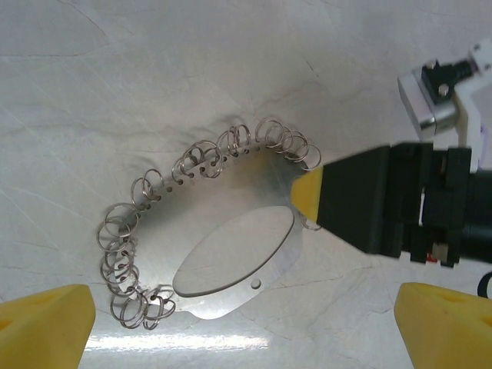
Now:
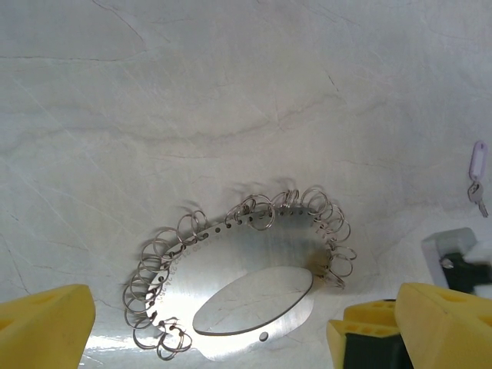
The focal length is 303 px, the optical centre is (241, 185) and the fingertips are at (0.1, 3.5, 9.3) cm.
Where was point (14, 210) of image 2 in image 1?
out of view
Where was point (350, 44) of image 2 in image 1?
[330, 28]
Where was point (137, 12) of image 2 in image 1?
[98, 5]
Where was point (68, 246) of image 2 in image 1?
[37, 246]
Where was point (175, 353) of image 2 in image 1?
[158, 320]
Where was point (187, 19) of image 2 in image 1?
[150, 10]
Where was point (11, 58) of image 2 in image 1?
out of view
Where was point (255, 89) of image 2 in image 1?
[227, 79]
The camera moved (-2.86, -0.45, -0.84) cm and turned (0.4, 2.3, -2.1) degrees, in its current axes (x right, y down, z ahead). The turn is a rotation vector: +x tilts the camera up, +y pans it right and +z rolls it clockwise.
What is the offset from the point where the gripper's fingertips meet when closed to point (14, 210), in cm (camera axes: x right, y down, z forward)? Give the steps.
In image 1: out of view, so can't triangulate
Depth by eye ≈ 18.5 cm
Right of the camera = (x - centre x) · depth / focal length = (14 - 241) · 18.5 / 303 = -13.9 cm
Down from the camera = (y - centre y) · depth / focal length = (210 - 185) · 18.5 / 303 = 1.5 cm
Offset = (right, down, depth) - fingertips = (-13.9, 1.5, 18.5) - (0.1, 3.5, 9.3) = (-14.0, -2.0, 9.2) cm
Is that point where the fingertips would close? no
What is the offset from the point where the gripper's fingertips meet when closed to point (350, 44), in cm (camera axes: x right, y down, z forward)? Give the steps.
In image 1: (330, 28)
Lens distortion: small
With the camera's turn undone = (330, 28) rotated by (-0.4, -2.3, 2.1) degrees = (322, 36)
Disparity in x = 322 - 350 = -28 px
Pixels from centre = 322 - 241 = 81 px
Depth = (focal length · move right - pixels from centre · move ahead) / disparity = (303 · (-2.86) - 81 · (-0.84)) / (-28) = (-866.58 - (-68.04)) / (-28) = -798.54 / (-28) = 28.5 cm
Right of the camera ≈ 10.4 cm
Down from the camera ≈ -13.4 cm
Offset = (right, down, depth) - fingertips = (10.4, -13.4, 28.5) - (0.1, 3.5, 9.3) = (10.3, -16.9, 19.2) cm
Is that point where the fingertips would close? no
